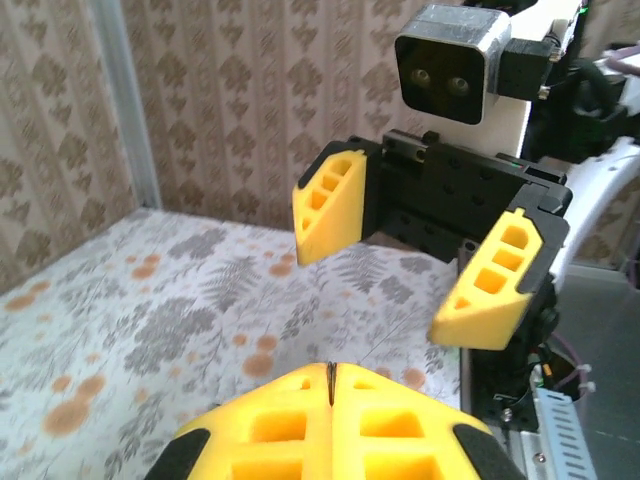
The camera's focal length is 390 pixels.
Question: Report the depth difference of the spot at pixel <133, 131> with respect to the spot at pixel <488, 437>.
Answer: 79.8 cm

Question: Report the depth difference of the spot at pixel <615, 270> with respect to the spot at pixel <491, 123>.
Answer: 51.8 cm

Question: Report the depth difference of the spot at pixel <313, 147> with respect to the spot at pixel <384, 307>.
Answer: 16.4 cm

